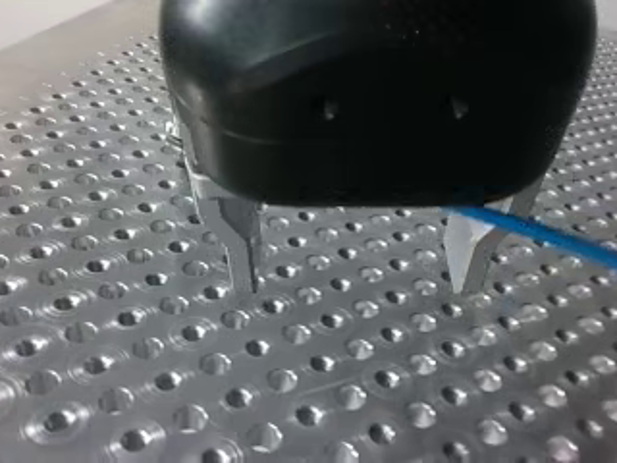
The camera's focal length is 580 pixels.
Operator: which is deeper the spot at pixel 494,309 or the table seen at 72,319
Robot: The spot at pixel 494,309.
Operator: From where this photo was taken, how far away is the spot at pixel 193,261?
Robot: 20.6 centimeters.
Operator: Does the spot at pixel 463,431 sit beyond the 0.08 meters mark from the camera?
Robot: Yes.
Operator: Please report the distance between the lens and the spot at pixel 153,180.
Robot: 24.6 centimeters.
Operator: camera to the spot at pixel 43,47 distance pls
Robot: 35.6 centimeters.
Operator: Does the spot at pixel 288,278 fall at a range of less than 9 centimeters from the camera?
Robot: No.
